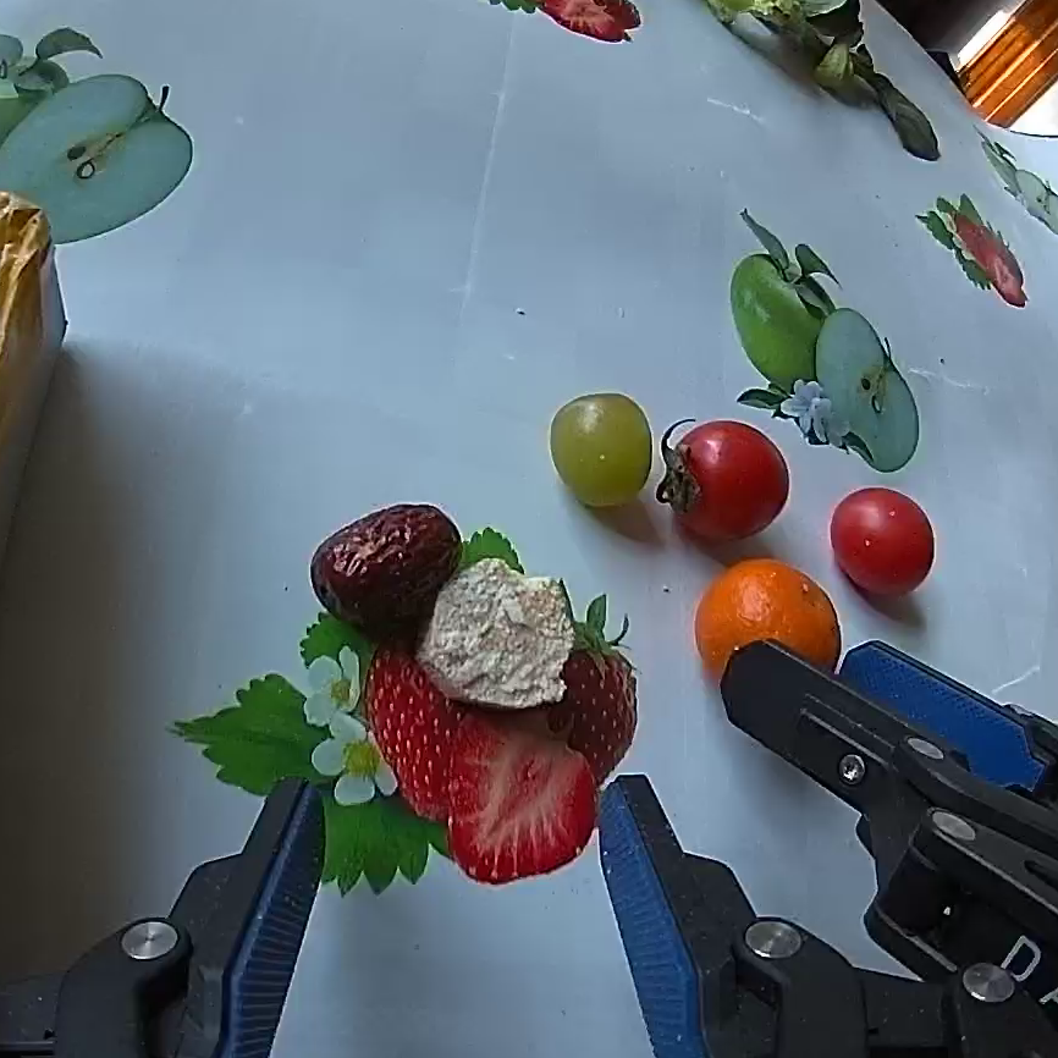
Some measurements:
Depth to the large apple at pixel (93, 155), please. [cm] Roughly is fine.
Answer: The large apple at pixel (93, 155) sits about 16 centimeters away.
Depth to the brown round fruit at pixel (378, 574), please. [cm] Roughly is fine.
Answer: The brown round fruit at pixel (378, 574) sits about 14 centimeters away.
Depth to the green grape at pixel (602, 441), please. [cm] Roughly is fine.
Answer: The green grape at pixel (602, 441) sits about 16 centimeters away.
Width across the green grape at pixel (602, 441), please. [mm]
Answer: Around 23 millimeters, I'd say.
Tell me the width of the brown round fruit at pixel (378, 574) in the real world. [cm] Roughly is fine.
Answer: About 2 centimeters across.
